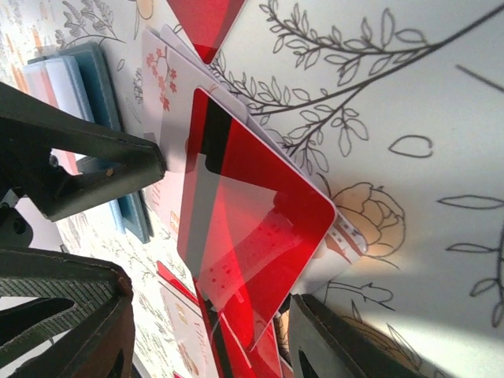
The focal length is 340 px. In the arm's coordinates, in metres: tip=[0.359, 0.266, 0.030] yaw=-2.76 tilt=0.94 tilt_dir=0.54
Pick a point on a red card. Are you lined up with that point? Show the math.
Red card: at (205, 17)
Spot straight below the gripper: (266, 281)
Error right in the image ≈ -0.028 m
Error up in the image ≈ 0.072 m
Image right, in the arm's axes = (cos(yaw), sin(yaw)) = (cos(-2.76), sin(-2.76)) = (-0.928, -0.372)
Image up, in the arm's axes = (-sin(yaw), cos(yaw)) = (0.372, -0.928)
Move = error right × image right + error up × image up = -0.028 × (-0.928, -0.372) + 0.072 × (0.372, -0.928) = (0.053, -0.056) m
Target = tip + move = (0.359, 0.266) + (0.053, -0.056) = (0.412, 0.210) m
Distance to move = √(0.053² + (-0.056)²) = 0.077 m
Lined up (within 0.02 m)? 0.077 ≥ 0.02, so no
